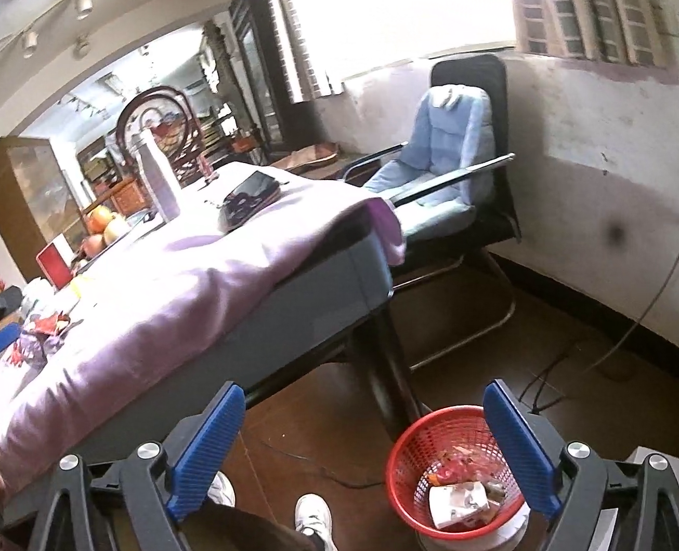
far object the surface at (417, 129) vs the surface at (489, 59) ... surface at (417, 129)
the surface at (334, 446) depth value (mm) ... 888
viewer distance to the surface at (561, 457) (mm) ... 59
